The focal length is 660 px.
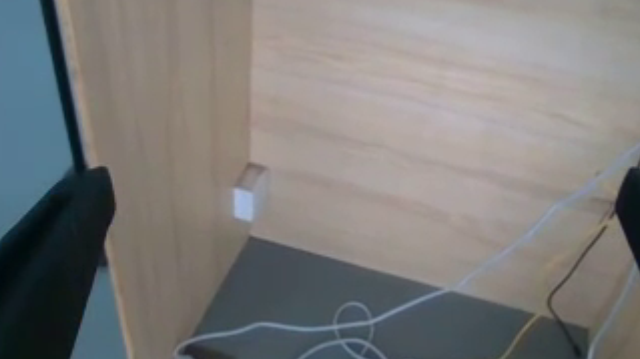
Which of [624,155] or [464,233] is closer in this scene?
[624,155]

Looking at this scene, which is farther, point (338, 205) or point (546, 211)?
point (338, 205)

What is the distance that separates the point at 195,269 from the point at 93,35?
557mm

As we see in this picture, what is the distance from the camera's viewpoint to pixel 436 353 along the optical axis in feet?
4.034

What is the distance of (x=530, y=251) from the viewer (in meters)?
1.226

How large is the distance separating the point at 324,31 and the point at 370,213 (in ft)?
1.232

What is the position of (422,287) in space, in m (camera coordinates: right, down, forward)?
(0.203, 0.216, 1.332)

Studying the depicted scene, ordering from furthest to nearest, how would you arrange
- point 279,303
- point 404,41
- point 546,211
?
point 279,303 > point 546,211 > point 404,41

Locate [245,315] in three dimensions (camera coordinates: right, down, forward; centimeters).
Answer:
(-14.3, 26.0, 127.0)

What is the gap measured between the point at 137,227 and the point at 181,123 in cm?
16.0

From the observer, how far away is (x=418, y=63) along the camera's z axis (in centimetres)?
107.2

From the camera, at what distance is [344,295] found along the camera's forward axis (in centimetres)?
131.5

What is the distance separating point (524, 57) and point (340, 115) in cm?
32.2

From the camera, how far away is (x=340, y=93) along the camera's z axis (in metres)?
1.146

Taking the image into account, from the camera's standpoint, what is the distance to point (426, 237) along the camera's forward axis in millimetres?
1288

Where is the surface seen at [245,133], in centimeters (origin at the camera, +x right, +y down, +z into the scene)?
(-13.7, -8.4, 123.1)

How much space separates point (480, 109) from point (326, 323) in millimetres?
493

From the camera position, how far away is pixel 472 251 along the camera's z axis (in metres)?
1.275

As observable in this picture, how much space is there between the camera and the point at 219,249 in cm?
125.8

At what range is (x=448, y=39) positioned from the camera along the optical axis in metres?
1.034

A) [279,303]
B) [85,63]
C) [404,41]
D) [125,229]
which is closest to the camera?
[85,63]

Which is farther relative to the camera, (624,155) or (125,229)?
(624,155)

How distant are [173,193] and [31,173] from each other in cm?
70.0
